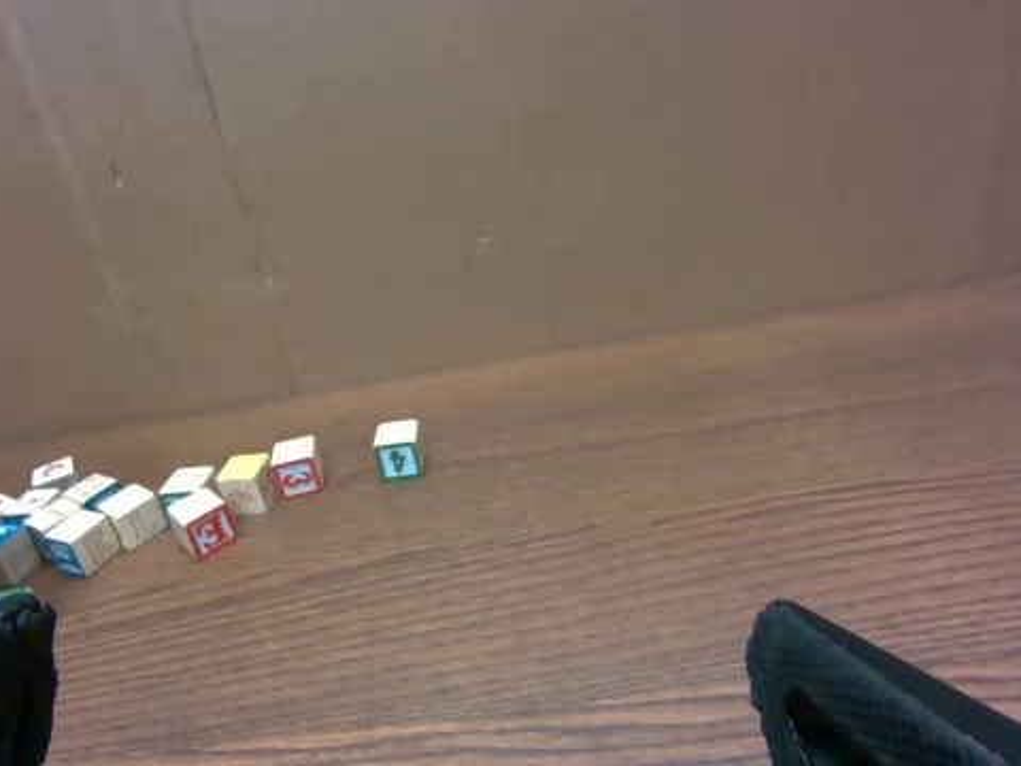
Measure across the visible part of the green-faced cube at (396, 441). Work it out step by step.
Actual span ≈ 4.1 cm
Opposite edges: (393, 421), (402, 480)
Span in the image = √((402 - 393)² + (480 - 421)²) = 60 px
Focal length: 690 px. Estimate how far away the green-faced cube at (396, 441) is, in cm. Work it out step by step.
Distance = focal length · actual span / span in the image = 690 · 4.1 / 60 = 47.1 cm
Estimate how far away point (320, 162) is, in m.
0.563
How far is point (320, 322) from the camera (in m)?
0.624
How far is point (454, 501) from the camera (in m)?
0.449
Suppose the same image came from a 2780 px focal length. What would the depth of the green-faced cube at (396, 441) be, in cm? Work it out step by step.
Distance = focal length · actual span / span in the image = 2780 · 4.1 / 60 = 190.0 cm
